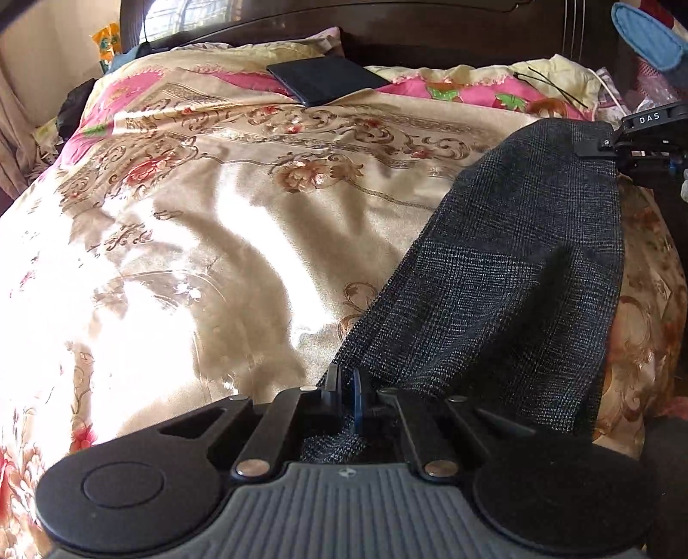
Which sits in front relative to the camera, the spot at pixel x=322, y=175 or the spot at pixel x=109, y=419? Answer in a sentence. The nearer to the camera, of the spot at pixel x=322, y=175 and the spot at pixel x=109, y=419, is the spot at pixel x=109, y=419.
How far off is the bedspread at x=207, y=207 from whoever took this picture? Answer in a sentence. The camera is separated from the bedspread at x=207, y=207 by 313 millimeters.
Which one is closer to the lens, the spot at pixel x=245, y=110 or the spot at pixel x=160, y=437, in this image? Answer in a sentence. When the spot at pixel x=245, y=110 and the spot at pixel x=160, y=437 are compared by distance to the camera, the closer is the spot at pixel x=160, y=437.
need distance the spot at pixel x=197, y=510 to the bedspread at x=207, y=207
Answer in a sentence. The bedspread at x=207, y=207 lies at a distance from the spot at pixel x=197, y=510 of about 325 millimeters.
Compared to the spot at pixel x=197, y=510, how much farther from the lens is the spot at pixel x=477, y=349? Answer in a sentence. Relative to the camera, the spot at pixel x=477, y=349 is deeper than the spot at pixel x=197, y=510 by 96 millimeters.
